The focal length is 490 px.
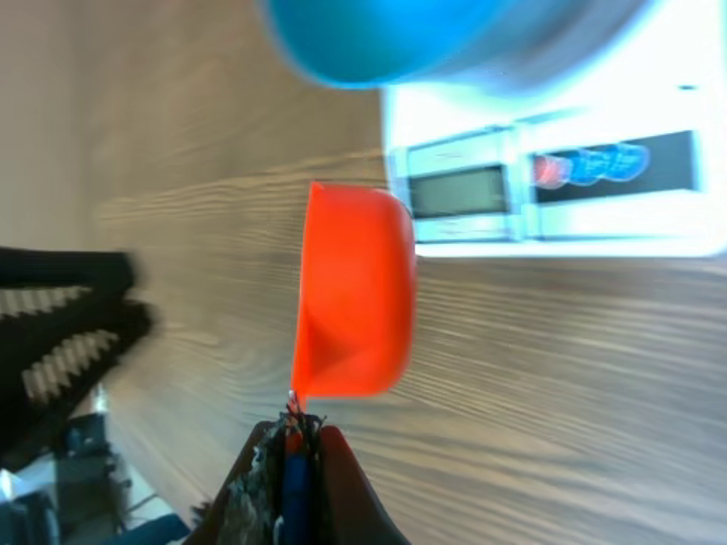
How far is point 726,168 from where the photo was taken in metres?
0.186

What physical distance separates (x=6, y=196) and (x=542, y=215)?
0.818m

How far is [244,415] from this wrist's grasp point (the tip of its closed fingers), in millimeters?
403

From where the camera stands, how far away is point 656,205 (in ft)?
0.663

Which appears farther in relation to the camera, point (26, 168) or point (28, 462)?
point (26, 168)

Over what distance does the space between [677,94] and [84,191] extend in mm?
858

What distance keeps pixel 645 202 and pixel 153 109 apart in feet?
1.792

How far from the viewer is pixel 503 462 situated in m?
0.276

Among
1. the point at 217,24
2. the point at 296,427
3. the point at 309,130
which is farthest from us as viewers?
the point at 217,24

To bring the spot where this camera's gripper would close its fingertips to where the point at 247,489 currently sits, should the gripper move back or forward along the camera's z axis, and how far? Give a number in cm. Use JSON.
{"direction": "back", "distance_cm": 2.9}

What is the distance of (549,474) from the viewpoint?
25.9 cm

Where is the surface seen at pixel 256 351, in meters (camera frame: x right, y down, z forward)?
(-0.099, 0.073, 0.445)

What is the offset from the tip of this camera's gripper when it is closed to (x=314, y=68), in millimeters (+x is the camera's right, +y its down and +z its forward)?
(-11, -121, 113)

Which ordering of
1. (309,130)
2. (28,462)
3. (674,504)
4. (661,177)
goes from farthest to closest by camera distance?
1. (309,130)
2. (674,504)
3. (661,177)
4. (28,462)

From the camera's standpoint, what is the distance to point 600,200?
216 millimetres

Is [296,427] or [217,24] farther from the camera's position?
[217,24]

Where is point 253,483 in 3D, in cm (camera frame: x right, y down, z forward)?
(-1.5, 2.9, 6.7)

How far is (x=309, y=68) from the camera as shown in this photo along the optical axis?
0.207 metres

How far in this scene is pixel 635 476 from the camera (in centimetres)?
23.1

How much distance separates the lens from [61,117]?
2.525ft

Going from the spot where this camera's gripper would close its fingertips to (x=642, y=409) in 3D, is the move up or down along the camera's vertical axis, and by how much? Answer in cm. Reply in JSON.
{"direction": "down", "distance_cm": 2.5}

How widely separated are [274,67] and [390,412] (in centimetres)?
28.4

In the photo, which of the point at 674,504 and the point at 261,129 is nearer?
the point at 674,504

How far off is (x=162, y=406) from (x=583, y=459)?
20.86 inches

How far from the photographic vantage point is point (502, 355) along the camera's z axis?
10.74 inches

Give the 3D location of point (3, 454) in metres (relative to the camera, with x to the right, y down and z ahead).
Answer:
(-0.128, 0.065, 0.161)

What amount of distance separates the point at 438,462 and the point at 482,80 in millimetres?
219
